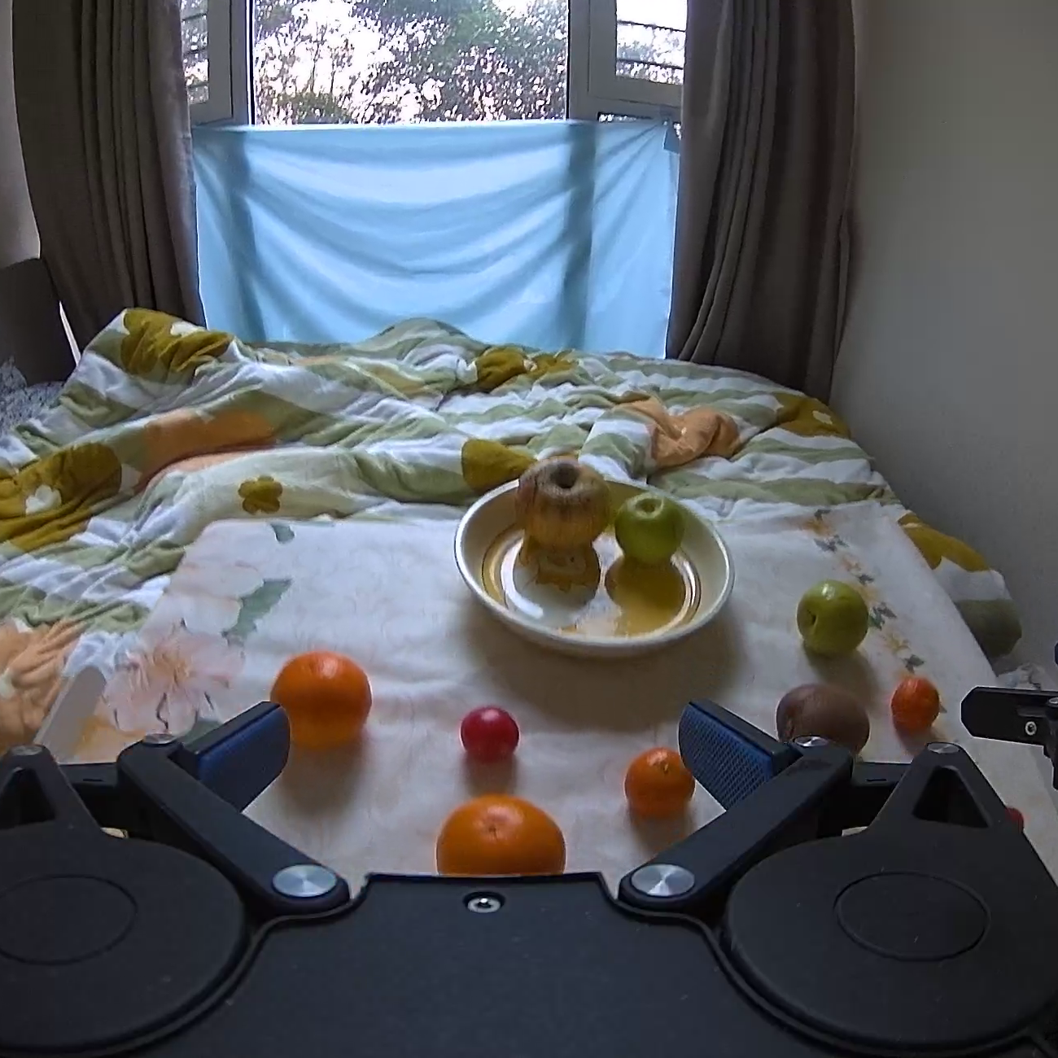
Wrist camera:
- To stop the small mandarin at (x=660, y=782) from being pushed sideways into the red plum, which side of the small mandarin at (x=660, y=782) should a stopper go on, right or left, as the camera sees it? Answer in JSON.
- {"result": "left"}
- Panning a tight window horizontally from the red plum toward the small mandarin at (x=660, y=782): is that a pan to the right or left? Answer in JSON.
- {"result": "right"}
